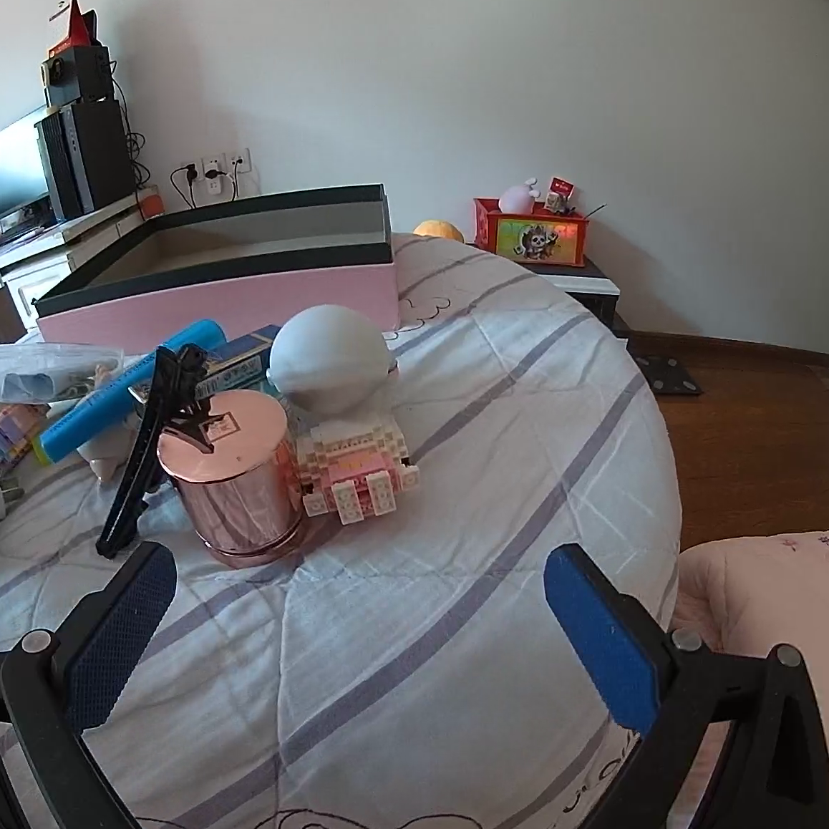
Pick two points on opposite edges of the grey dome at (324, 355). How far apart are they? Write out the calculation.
Actual span ~ 4.2 cm
Edges: (289, 320), (366, 397)
Span in pixels = sqrt((366 - 289)**2 + (397 - 320)**2) = 109 px
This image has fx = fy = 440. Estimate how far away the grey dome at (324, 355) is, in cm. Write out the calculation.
Depth = focal length * actual span / span in pixels = 440 * 4.2 / 109 = 17.0 cm
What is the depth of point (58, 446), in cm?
16.0
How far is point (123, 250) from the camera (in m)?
0.40
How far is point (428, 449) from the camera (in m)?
0.19
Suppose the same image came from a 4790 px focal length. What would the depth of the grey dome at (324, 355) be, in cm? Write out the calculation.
Depth = focal length * actual span / span in pixels = 4790 * 4.2 / 109 = 184.6 cm
